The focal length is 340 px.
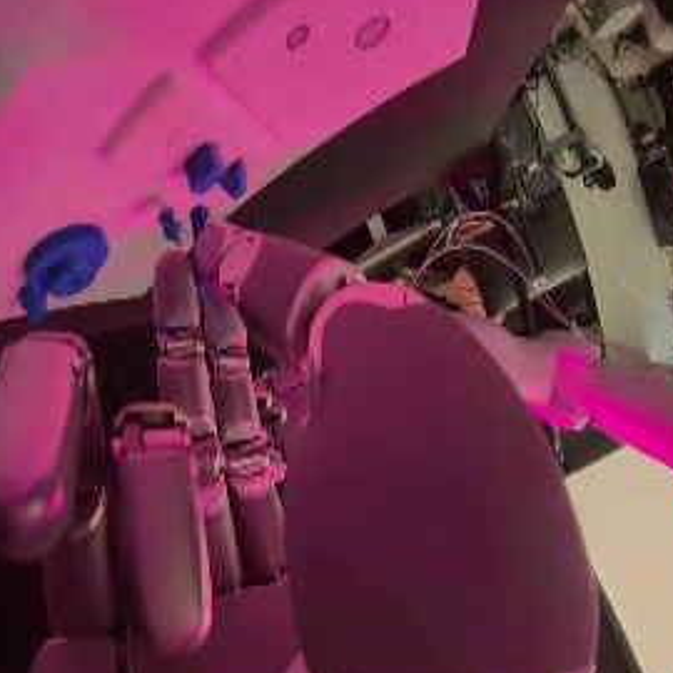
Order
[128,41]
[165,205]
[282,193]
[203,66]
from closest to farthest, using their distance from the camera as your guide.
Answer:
[128,41], [203,66], [165,205], [282,193]

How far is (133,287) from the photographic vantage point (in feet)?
1.039

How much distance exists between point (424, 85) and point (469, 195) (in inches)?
16.95

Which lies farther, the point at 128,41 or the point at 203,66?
the point at 203,66

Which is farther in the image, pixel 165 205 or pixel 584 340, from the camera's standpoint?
pixel 584 340

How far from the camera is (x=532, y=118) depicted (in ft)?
4.356

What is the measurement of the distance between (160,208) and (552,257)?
4.917 feet

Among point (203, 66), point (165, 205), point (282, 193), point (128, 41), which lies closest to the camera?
point (128, 41)

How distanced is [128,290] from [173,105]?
0.746ft

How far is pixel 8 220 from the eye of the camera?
0.397 feet

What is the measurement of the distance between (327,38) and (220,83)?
61mm

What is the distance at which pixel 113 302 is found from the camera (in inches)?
12.81

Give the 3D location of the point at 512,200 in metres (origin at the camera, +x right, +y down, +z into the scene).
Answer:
(0.335, -0.211, 0.582)

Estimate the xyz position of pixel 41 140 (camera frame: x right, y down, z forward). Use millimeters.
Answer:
(-129, -76, 105)

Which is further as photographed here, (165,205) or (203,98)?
(165,205)

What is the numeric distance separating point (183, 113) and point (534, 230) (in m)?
1.466

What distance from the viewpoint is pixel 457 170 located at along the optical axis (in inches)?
25.20

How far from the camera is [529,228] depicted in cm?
127.0

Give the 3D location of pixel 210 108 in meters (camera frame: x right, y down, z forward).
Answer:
(-0.067, -0.105, 0.165)

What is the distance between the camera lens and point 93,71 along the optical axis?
0.099 m

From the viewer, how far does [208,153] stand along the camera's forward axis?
7.28 inches

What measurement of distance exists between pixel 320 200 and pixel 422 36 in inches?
9.99

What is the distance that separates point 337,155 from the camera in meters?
0.335
